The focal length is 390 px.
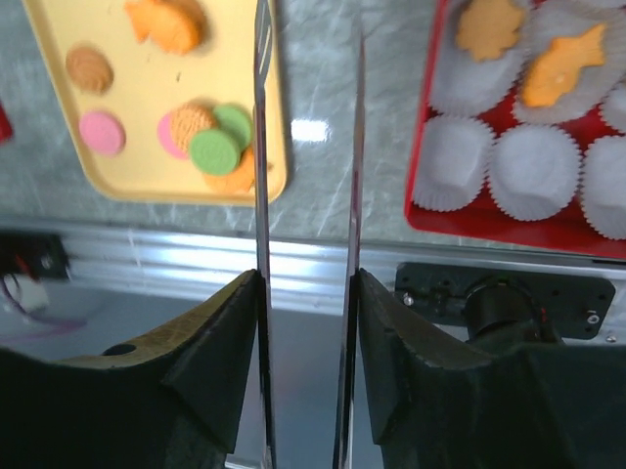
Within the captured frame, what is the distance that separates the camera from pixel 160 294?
479 millimetres

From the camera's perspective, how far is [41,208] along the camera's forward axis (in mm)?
454

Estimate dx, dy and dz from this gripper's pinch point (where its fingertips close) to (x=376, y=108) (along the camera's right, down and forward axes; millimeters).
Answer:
(52, -123, 176)

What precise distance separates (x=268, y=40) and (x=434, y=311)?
302mm

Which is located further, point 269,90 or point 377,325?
point 269,90

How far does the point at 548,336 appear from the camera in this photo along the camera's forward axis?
0.272 meters

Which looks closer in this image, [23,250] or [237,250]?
[237,250]

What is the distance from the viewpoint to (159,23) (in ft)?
1.021

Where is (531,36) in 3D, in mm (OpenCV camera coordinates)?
(149, -138, 268)

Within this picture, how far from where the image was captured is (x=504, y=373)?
36 millimetres

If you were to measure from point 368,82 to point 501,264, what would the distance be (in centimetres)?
21.1

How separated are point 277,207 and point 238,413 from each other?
28.6 centimetres

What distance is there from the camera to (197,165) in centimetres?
34.9

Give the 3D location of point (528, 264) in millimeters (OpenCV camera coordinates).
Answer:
(198, 30, 364)

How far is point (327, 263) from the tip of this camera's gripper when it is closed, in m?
0.262

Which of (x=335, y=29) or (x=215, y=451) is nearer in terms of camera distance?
(x=215, y=451)

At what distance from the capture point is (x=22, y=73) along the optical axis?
37.4 cm

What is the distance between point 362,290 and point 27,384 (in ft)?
0.336

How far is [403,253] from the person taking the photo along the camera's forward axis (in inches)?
15.20

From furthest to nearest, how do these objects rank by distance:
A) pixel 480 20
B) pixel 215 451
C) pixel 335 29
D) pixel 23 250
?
pixel 23 250
pixel 335 29
pixel 480 20
pixel 215 451

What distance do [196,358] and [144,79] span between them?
34.6 cm

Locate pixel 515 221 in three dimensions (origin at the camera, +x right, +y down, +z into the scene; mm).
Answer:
(165, -9, 323)

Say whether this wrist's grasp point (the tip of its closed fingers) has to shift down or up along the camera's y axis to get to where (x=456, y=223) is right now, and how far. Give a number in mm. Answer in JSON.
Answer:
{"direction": "up", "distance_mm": 26}

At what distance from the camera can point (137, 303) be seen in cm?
49.5

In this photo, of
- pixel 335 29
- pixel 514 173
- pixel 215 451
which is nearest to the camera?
pixel 215 451

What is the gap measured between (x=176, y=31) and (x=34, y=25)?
13.8cm

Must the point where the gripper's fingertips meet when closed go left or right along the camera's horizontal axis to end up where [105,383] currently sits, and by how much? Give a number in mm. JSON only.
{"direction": "left", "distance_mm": 21}
